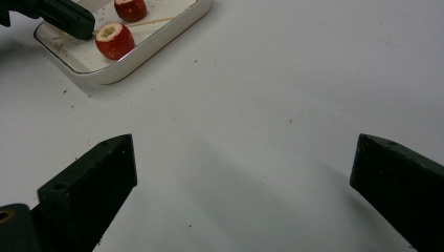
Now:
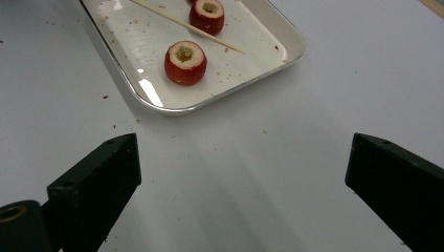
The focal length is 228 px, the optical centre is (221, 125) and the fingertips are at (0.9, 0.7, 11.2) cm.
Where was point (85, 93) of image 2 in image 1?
[50, 95]
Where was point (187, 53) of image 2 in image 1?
[110, 30]
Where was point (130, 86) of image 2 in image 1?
[69, 68]
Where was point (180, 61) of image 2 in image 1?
[105, 37]
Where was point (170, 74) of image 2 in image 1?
[103, 51]
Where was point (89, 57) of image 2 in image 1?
[49, 71]
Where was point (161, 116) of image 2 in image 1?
[107, 85]
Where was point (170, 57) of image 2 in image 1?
[96, 38]
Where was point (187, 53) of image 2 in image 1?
[111, 30]
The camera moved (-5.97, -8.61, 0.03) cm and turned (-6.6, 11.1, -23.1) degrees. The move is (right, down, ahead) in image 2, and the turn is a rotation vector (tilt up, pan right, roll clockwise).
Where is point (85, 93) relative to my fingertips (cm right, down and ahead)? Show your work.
Same point in image 1: (50, 95)
Lens distortion: small
Corrected for the turn = (50, 95) rotated by (6.6, -11.1, 23.1) degrees = (-1, -31)
Parallax in y = -31 - 93 = -124 px
Pixels from centre = -31 - 125 = -156 px
Depth = (focal length · move down - pixels from centre · move ahead) / parallax = (228 · (-8.61) - (-156) · 0.03) / (-124) = (-1963.08 - (-4.68)) / (-124) = -1958.4 / (-124) = 15.8 cm
Right of the camera = (x - centre x) · depth / focal length = (85 - 221) · 15.8 / 228 = -9.4 cm
Down from the camera = (y - centre y) · depth / focal length = (93 - 125) · 15.8 / 228 = -2.2 cm
Offset = (right, down, depth) - fingertips = (-9.4, -2.2, 15.8) - (0.9, 0.7, 11.2) = (-10.3, -2.9, 4.6) cm
If I closed now, would that point be between the fingertips? no
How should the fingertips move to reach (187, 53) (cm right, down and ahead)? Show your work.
Same point in image 1: (110, 30)
Lens distortion: small
Corrected for the turn = (110, 30) rotated by (6.6, -11.1, 23.1) degrees = (103, -68)
Parallax in y = -68 - 53 = -121 px
Pixels from centre = -68 - 125 = -193 px
Depth = (focal length · move down - pixels from centre · move ahead) / parallax = (228 · (-8.61) - (-193) · 0.03) / (-121) = (-1963.08 - (-5.79)) / (-121) = -1957.29 / (-121) = 16.2 cm
Right of the camera = (x - centre x) · depth / focal length = (187 - 221) · 16.2 / 228 = -2.4 cm
Down from the camera = (y - centre y) · depth / focal length = (53 - 125) · 16.2 / 228 = -5.1 cm
Offset = (right, down, depth) - fingertips = (-2.4, -5.1, 16.2) - (0.9, 0.7, 11.2) = (-3.3, -5.8, 5.0) cm
If I closed now, would that point be between the fingertips? no
